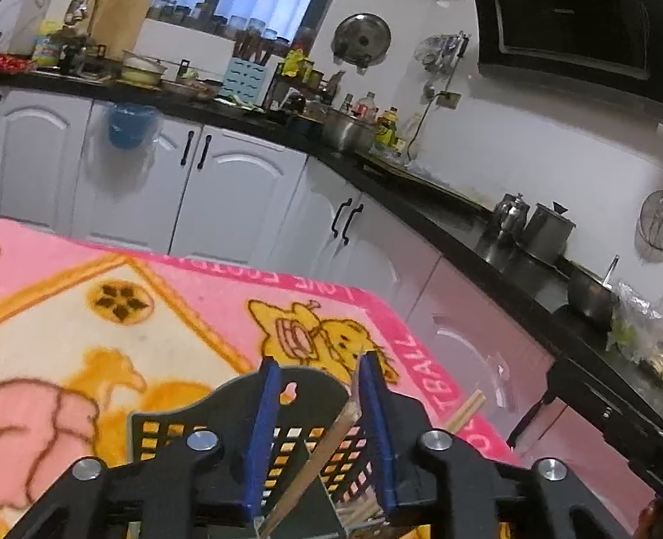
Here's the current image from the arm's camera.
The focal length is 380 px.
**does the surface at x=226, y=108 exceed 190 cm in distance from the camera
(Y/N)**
N

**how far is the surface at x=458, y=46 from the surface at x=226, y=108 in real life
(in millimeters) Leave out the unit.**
1114

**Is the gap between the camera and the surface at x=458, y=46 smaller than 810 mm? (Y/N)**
N

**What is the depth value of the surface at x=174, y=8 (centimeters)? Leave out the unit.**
139.5

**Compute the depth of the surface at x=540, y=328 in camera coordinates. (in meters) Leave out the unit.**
0.507

